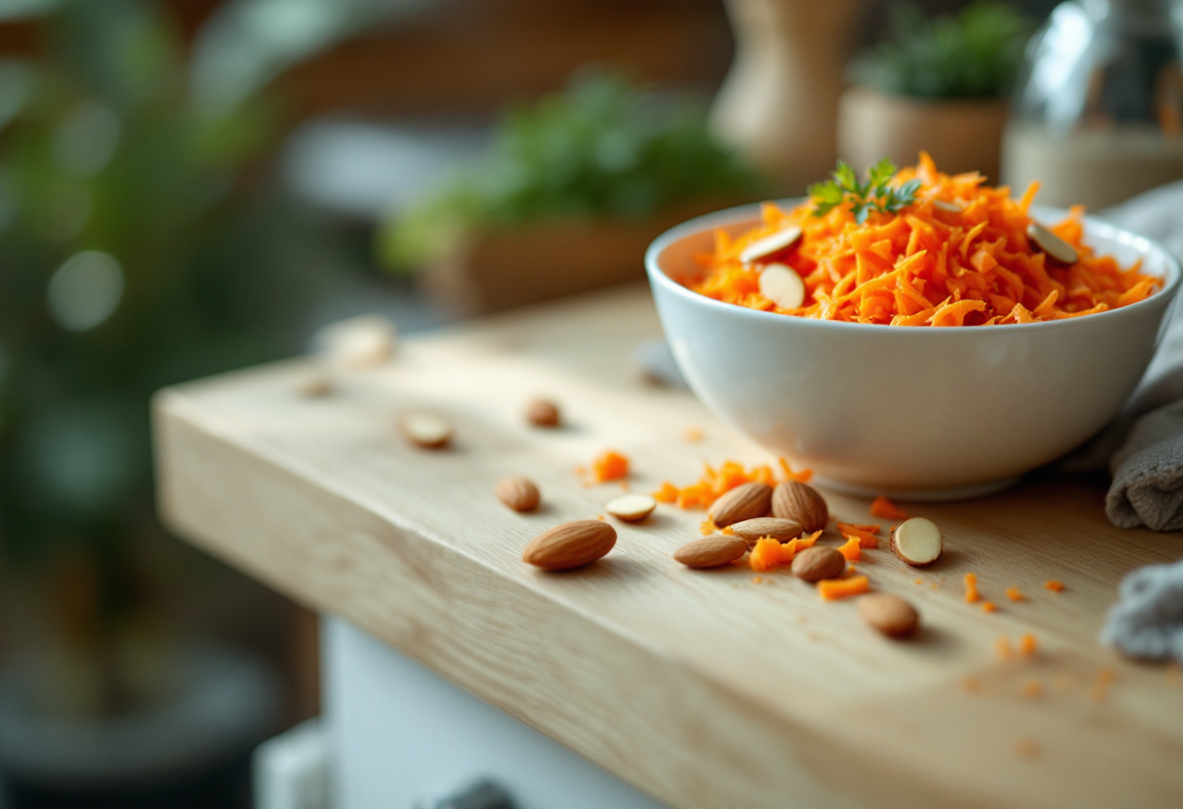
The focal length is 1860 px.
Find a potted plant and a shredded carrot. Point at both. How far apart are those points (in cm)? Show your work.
Potted plant: pixel (567, 196), depth ≈ 79.2 cm
Shredded carrot: pixel (927, 263), depth ≈ 48.5 cm
Offset across the image ≈ 11.1 cm
Depth offset = 79.2 − 48.5 = 30.7 cm
Straight-line distance = √(offset across the image² + depth offset²) = √(11.1² + 30.7²) = 32.6 cm
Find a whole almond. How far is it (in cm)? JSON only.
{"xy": [570, 545], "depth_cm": 47.7}
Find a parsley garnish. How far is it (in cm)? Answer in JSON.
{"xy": [863, 192], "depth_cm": 50.9}
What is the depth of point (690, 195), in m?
0.808
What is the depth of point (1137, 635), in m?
0.435
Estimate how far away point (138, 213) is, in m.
1.081
